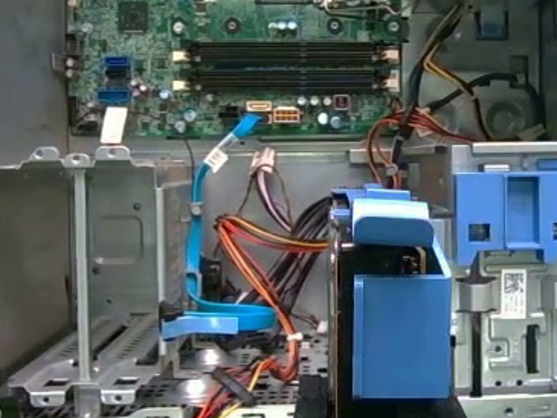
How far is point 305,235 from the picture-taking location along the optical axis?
0.405 metres

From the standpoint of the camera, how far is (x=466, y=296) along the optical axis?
0.973ft

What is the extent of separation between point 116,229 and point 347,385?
366mm

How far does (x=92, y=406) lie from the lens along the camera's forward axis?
32.4 cm

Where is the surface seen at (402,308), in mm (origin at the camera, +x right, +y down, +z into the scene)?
(25, 20, 123)

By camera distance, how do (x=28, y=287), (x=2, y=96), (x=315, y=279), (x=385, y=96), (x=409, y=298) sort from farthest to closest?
(x=315, y=279) > (x=385, y=96) > (x=28, y=287) > (x=2, y=96) > (x=409, y=298)

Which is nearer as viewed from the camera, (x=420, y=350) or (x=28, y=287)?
(x=420, y=350)

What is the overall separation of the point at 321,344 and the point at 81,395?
17.3 cm

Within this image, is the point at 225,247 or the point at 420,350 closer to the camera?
the point at 420,350

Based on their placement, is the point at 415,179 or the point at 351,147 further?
the point at 351,147

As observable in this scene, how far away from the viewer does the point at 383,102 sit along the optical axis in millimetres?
436

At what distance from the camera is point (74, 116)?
0.446m

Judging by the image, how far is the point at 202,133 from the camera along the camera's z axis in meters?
0.446

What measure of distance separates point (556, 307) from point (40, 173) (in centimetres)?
32.4

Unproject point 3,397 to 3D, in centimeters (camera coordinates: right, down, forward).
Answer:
(-13.1, 9.0, 31.1)

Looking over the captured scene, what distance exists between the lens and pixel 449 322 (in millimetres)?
123

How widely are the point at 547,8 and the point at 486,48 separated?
5.2 centimetres

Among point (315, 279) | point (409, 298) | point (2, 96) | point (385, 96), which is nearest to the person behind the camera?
point (409, 298)

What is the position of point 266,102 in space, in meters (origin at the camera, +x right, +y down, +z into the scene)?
(-0.008, -0.076, 0.433)

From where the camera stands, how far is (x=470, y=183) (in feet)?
0.942

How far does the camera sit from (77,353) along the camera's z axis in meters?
0.377

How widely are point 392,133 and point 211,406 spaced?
232 mm

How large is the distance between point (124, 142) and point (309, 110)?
13.7cm
